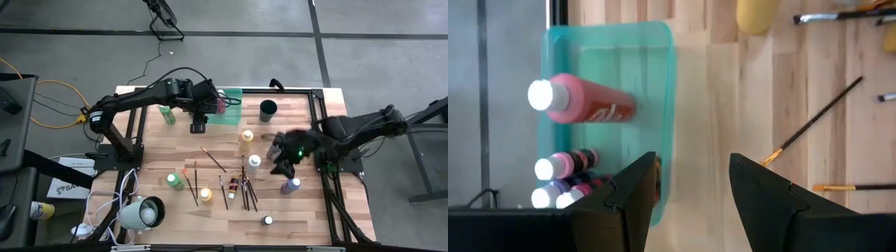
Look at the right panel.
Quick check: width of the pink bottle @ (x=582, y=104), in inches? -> 1.8 inches
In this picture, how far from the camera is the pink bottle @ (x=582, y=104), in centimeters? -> 22.4 centimeters
